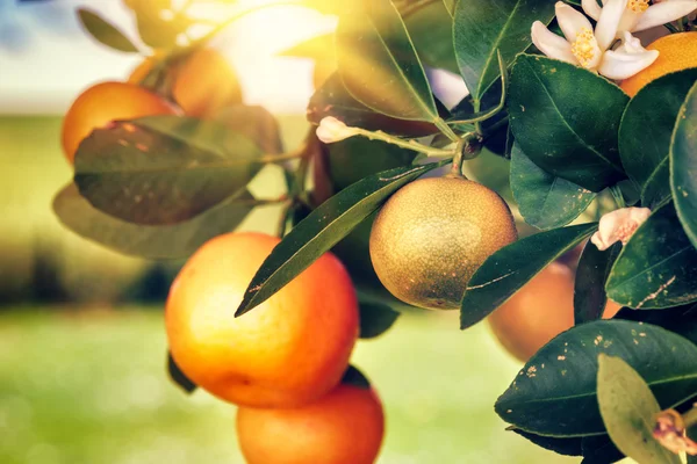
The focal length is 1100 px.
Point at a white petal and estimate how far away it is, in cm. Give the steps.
Pixel: (625, 63)
Opposite edges: (598, 69), (658, 56)
Size in pixels = sqrt((658 - 598)**2 + (69 - 56)**2) = 61 px
True size ~ 1.9 cm
Distance = focal length * true size / size in pixels = 1100 * 1.9 / 61 = 34.3 cm
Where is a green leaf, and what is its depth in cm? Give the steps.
Pixel: (325, 231)
Opposite edges: (235, 314), (444, 161)
Size in pixels = sqrt((444 - 235)**2 + (314 - 161)**2) = 259 px
True size ~ 8.2 cm
Distance = focal length * true size / size in pixels = 1100 * 8.2 / 259 = 34.8 cm
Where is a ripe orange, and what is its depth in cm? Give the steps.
Pixel: (263, 335)
Opposite edges: (167, 298), (351, 349)
Size in pixels = sqrt((351 - 167)**2 + (349 - 298)**2) = 191 px
True size ~ 7.7 cm
Distance = focal length * true size / size in pixels = 1100 * 7.7 / 191 = 44.3 cm
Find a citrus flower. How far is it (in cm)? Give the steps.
Pixel: (619, 226)
Opposite edges: (593, 243), (647, 208)
Size in pixels = sqrt((647 - 593)**2 + (243 - 208)**2) = 64 px
True size ~ 1.9 cm
Distance = focal length * true size / size in pixels = 1100 * 1.9 / 64 = 32.7 cm
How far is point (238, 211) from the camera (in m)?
0.530
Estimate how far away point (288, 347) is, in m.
0.441
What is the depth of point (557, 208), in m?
0.348
